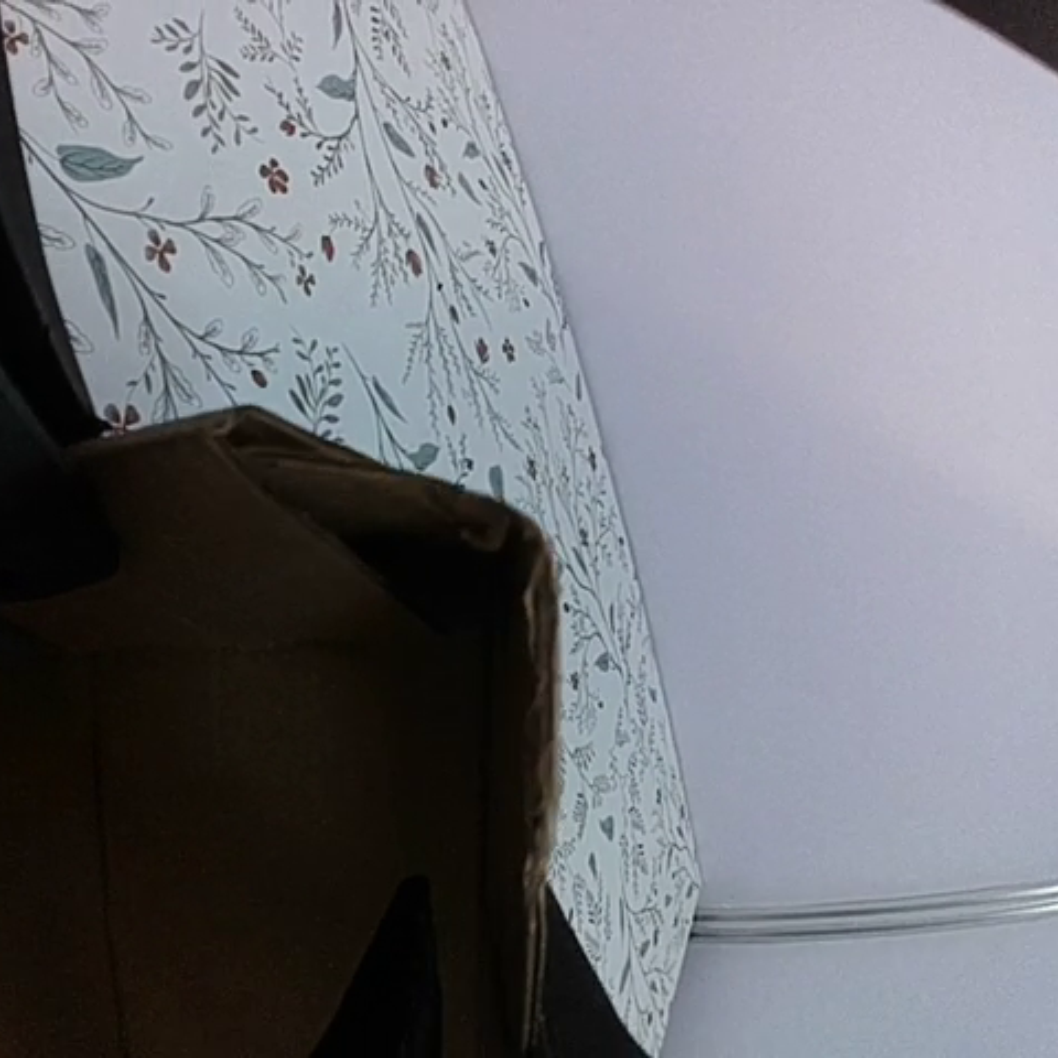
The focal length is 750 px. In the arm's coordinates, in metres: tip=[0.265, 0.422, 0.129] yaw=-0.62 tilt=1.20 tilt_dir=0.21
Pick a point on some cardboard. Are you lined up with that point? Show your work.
Cardboard: at (115, 816)
Spot straight below the gripper: (104, 851)
Error right in the picture ≈ 0.002 m
Error up in the picture ≈ 0.008 m
Picture right, in the arm's axes = (cos(yaw), sin(yaw)) = (cos(-0.62), sin(-0.62)) = (0.814, -0.581)
Picture up, in the arm's axes = (-sin(yaw), cos(yaw)) = (0.581, 0.814)
Move = error right × picture right + error up × picture up = 0.002 × (0.814, -0.581) + 0.008 × (0.581, 0.814) = (0.006, 0.005) m
Target = tip + move = (0.265, 0.422) + (0.006, 0.005) = (0.271, 0.427) m
Distance to move = √(0.006² + 0.005²) = 0.008 m
Lined up (within 0.02 m)? 0.008 < 0.02, so yes
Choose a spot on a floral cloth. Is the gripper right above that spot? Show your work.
Floral cloth: at (292, 225)
Spot straight below the gripper: (104, 851)
Error right in the picture ≈ 0.072 m
Error up in the picture ≈ 0.225 m
Picture right, in the arm's axes = (cos(yaw), sin(yaw)) = (cos(-0.62), sin(-0.62)) = (0.814, -0.581)
Picture up, in the arm's axes = (-sin(yaw), cos(yaw)) = (0.581, 0.814)
Move = error right × picture right + error up × picture up = 0.072 × (0.814, -0.581) + 0.225 × (0.581, 0.814) = (0.189, 0.141) m
Target = tip + move = (0.265, 0.422) + (0.189, 0.141) = (0.454, 0.563) m
Distance to move = √(0.189² + 0.141²) = 0.236 m
Lined up (within 0.02 m)? 0.236 ≥ 0.02, so no
